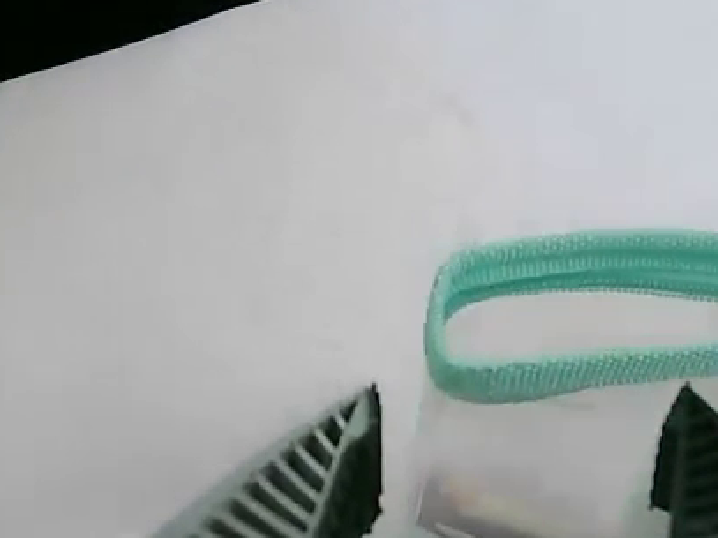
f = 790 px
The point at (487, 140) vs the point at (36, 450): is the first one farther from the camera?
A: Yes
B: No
A

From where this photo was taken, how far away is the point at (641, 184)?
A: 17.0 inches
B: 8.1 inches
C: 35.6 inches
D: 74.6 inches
A

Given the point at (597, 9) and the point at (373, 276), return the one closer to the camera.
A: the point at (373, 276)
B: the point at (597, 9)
A

